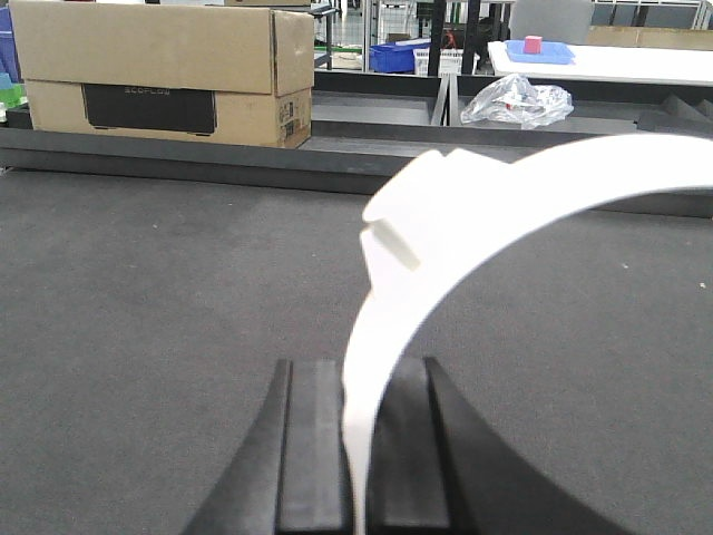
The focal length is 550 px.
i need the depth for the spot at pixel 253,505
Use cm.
roughly 7.5 centimetres
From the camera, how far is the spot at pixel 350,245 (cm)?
roughly 82.2 centimetres
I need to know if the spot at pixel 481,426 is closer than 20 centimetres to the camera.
yes
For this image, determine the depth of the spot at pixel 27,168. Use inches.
roughly 43.2 inches
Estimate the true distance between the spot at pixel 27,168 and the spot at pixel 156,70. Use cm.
roughly 35.2 centimetres
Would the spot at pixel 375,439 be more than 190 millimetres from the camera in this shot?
no
